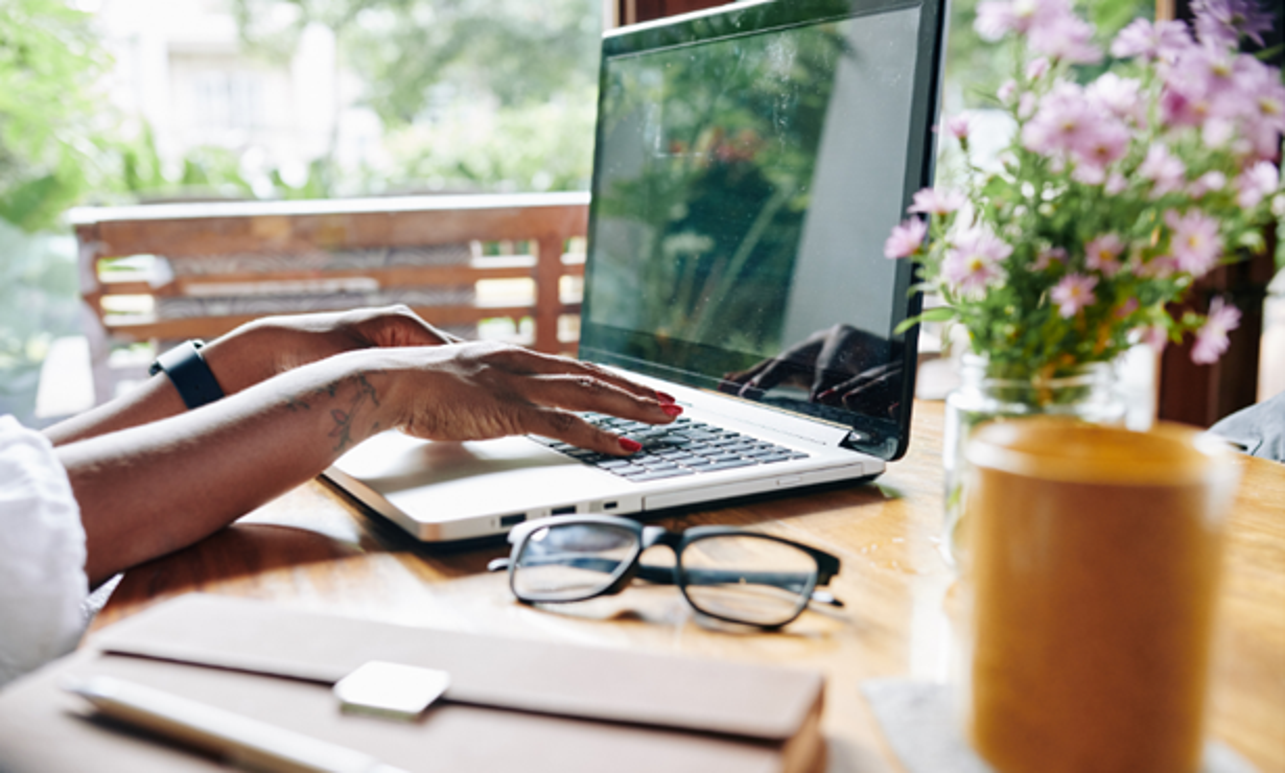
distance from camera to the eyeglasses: 539 millimeters.
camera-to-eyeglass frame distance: 553 millimeters.
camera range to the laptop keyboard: 719 millimeters.
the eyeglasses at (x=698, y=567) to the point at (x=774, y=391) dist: 261 millimeters.
